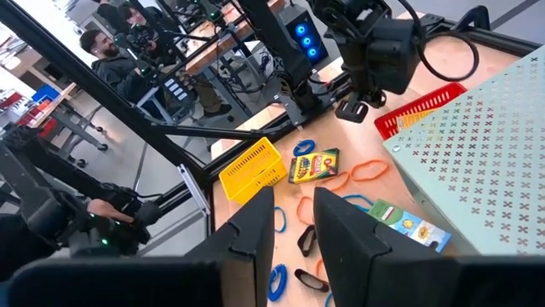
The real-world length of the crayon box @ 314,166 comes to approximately 0.115 m.
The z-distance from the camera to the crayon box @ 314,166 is 0.601 m.
